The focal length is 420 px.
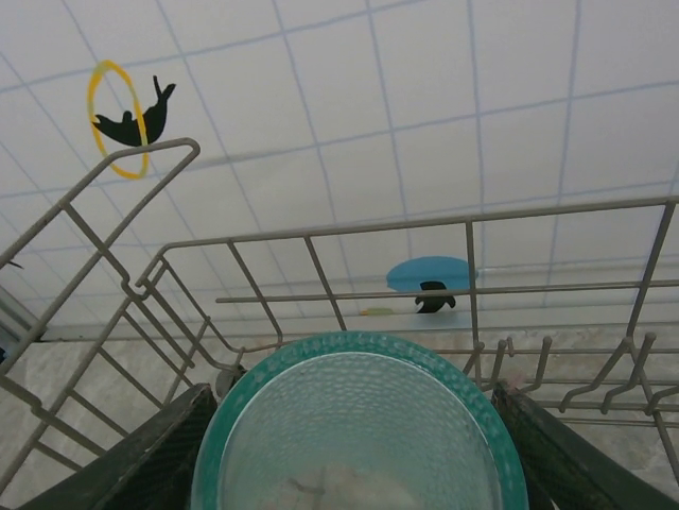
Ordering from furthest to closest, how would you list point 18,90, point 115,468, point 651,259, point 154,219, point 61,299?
point 154,219
point 18,90
point 651,259
point 61,299
point 115,468

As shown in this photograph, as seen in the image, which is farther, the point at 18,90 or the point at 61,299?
the point at 18,90

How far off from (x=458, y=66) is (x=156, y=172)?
0.274 meters

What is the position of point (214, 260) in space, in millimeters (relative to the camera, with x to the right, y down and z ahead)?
(-139, 6, 450)

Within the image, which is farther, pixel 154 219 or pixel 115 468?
pixel 154 219

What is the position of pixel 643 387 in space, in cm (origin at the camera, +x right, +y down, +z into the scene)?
(21.7, 9.5, 29.7)

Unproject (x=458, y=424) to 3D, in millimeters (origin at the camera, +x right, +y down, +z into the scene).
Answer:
(22, 32, 79)

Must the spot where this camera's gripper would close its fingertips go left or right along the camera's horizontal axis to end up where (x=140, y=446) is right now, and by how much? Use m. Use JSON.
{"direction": "left", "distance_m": 0.034}

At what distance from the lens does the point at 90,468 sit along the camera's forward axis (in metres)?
0.060

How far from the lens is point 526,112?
29.4cm

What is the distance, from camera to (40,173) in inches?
15.81

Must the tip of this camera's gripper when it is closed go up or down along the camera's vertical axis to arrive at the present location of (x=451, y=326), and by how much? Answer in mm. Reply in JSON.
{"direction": "down", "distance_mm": 39}

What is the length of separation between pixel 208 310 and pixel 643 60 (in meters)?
0.476

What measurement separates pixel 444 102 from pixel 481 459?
272 mm

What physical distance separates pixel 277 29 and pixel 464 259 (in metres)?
0.252

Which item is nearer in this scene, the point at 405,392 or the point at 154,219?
the point at 405,392

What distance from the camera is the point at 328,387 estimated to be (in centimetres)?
8.3

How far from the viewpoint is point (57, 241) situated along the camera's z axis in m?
0.465

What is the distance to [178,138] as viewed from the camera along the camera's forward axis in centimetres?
34.9

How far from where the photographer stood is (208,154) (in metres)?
0.359

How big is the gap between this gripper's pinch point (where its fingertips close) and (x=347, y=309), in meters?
0.374

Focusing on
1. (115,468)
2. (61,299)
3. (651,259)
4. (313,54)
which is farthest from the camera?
(313,54)

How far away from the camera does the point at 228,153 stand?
14.00 inches

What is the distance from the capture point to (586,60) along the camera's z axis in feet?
0.871

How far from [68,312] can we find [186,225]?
0.276 m

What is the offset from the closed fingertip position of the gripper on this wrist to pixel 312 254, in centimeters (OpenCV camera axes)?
(-2.4, -3.6, 20.6)

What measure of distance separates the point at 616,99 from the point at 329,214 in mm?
234
